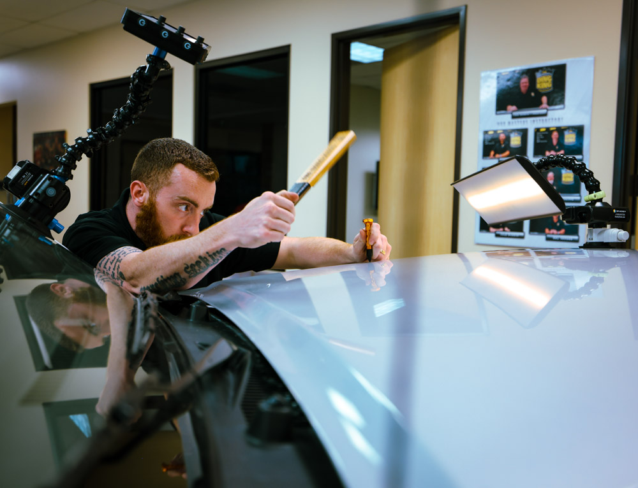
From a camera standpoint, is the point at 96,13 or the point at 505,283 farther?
the point at 96,13

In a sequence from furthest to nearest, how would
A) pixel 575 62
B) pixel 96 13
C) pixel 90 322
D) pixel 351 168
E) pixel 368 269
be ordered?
pixel 351 168 → pixel 96 13 → pixel 575 62 → pixel 368 269 → pixel 90 322

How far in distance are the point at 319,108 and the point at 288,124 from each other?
1.07ft

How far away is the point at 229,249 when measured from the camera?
3.11 feet

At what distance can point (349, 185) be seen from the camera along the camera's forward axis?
21.2 feet

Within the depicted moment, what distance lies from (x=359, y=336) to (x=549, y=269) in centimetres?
40

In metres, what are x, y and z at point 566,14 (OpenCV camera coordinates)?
(1.19, -1.10, 2.50)

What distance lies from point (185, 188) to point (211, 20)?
3306 mm

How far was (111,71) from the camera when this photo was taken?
504cm

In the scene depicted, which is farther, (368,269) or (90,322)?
(368,269)

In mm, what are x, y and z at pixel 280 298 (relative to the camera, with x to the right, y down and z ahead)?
(-38, 54, 514)

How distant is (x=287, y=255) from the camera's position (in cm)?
171

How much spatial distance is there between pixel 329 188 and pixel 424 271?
290cm

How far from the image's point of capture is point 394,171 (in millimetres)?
3615

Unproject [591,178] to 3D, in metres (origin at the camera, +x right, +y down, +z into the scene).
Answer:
(0.68, -0.16, 1.29)

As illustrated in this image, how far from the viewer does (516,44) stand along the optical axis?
2658 millimetres

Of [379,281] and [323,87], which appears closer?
[379,281]

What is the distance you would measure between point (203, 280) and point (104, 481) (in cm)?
109

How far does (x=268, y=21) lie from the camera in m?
3.82

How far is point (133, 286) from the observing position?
1.03 m

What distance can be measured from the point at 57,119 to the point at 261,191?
2.52 meters

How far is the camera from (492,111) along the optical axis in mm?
2770

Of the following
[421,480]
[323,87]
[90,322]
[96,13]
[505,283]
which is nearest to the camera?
[421,480]
